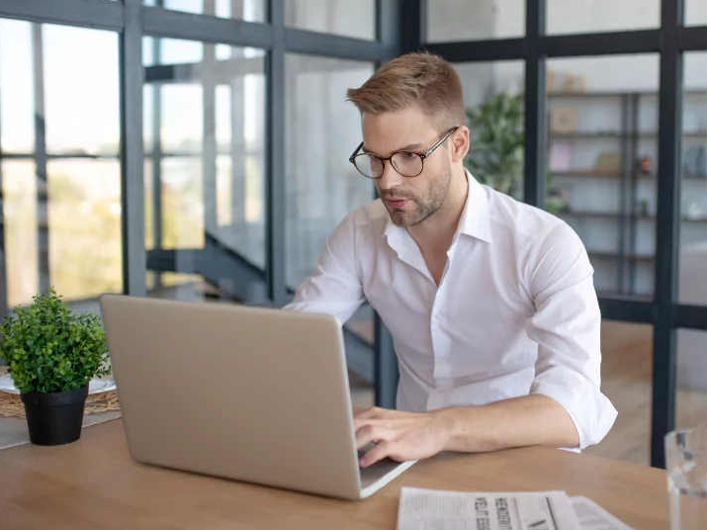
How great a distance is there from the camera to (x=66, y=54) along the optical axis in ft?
8.62

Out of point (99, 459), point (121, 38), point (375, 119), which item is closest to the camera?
point (99, 459)

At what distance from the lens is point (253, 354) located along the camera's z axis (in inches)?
53.8

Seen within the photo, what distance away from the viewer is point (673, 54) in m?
3.14

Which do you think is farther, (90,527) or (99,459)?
(99,459)

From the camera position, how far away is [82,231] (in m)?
2.73

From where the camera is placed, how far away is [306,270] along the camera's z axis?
347 cm

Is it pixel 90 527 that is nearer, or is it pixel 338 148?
pixel 90 527

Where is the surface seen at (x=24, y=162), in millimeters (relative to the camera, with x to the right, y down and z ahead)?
(-887, -276, 2574)

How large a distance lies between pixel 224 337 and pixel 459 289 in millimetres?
1004

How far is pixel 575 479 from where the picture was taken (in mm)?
1461

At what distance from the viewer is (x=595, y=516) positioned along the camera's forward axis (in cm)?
130

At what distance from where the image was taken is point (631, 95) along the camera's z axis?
129 inches

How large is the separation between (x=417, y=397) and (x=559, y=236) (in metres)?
0.57

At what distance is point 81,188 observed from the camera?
272cm

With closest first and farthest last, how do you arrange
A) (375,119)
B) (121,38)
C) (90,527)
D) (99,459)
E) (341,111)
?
(90,527) < (99,459) < (375,119) < (121,38) < (341,111)

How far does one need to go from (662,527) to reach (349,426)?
1.43 feet

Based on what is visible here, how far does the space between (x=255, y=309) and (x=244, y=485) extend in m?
0.30

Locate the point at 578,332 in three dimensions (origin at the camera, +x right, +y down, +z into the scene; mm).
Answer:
(454, 136, 1926)

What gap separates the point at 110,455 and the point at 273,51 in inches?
75.4

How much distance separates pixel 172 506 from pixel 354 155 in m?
1.03

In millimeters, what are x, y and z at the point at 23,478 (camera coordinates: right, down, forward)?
(-519, 335, 1503)
